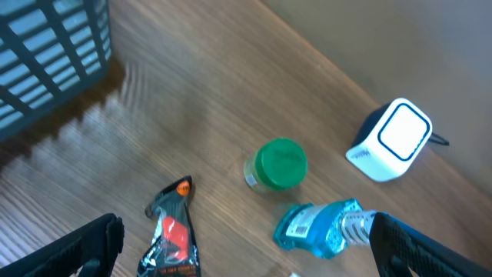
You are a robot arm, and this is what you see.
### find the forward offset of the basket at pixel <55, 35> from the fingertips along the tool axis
Looks like 175 mm.

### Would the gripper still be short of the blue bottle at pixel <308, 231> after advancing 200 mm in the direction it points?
No.

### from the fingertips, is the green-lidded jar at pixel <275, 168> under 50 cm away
Yes.

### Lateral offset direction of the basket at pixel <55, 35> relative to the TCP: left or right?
It's left for the basket at pixel <55, 35>.

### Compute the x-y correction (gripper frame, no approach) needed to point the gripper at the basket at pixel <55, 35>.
Aligning the claw with the basket at pixel <55, 35> in the end effector's frame takes 176 mm to the left and 58 mm up.

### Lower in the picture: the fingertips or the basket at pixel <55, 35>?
In the picture, the fingertips appear lower than the basket at pixel <55, 35>.

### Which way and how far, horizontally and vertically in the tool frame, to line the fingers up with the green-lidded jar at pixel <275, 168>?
Move 37 mm to the right and 100 mm down.

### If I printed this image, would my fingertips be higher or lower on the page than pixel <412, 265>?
The fingertips are higher in the image.

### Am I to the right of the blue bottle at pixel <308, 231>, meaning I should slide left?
No.

